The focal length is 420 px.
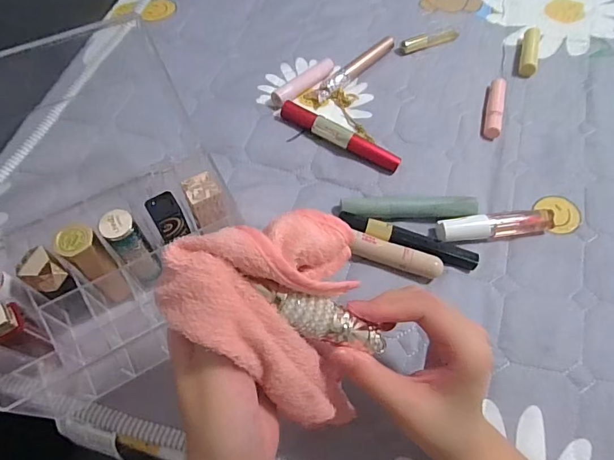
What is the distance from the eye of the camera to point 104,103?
43.7 cm

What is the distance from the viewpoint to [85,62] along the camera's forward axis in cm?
46.6

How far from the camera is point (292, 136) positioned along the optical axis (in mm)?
426

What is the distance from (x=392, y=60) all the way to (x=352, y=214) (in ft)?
0.73

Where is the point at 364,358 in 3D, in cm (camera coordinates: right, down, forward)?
(3.1, 6.9, 22.5)

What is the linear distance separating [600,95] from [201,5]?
1.578 feet

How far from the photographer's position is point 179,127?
42.7 cm

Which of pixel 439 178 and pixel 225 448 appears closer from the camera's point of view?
pixel 225 448

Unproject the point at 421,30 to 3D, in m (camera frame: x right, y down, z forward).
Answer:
(0.140, -0.244, 0.515)

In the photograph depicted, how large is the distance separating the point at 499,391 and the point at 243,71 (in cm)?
39.7

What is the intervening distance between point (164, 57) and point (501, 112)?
37.4 centimetres

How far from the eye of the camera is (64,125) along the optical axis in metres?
0.42

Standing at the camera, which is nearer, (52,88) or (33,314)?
(33,314)

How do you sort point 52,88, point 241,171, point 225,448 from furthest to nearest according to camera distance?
1. point 52,88
2. point 241,171
3. point 225,448

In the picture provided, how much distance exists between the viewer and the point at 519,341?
0.34 metres

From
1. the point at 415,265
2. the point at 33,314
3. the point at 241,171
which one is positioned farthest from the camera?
the point at 241,171

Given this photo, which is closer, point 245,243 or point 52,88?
point 245,243

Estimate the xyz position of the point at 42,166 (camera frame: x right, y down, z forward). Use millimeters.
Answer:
(-249, -59, 396)

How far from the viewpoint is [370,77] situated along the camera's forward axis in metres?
0.47

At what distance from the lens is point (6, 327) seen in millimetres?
248

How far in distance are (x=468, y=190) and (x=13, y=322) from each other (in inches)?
15.10

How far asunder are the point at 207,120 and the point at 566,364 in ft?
1.28

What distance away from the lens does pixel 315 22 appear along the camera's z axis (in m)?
0.51
